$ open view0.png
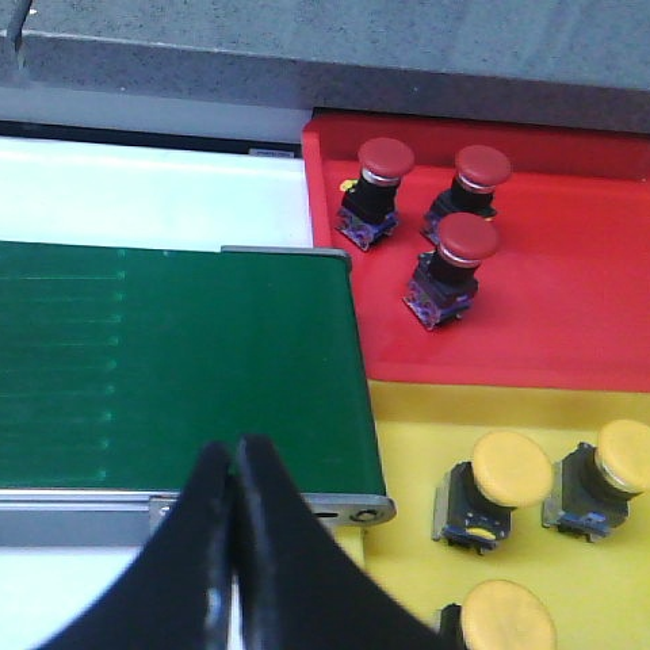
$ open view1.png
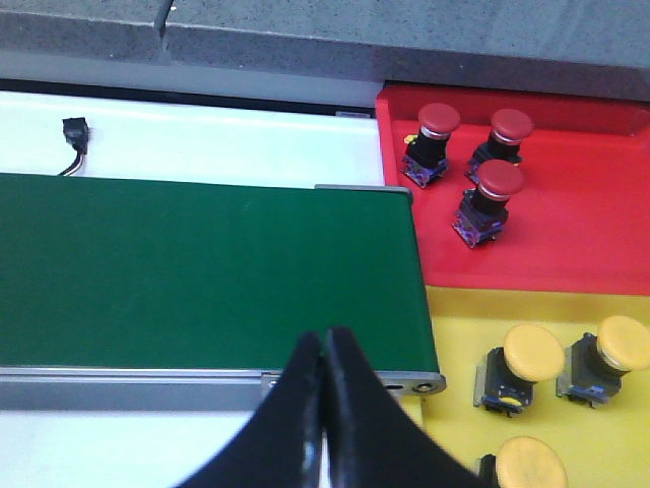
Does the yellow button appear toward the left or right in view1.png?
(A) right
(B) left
(A) right
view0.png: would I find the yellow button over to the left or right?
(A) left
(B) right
(B) right
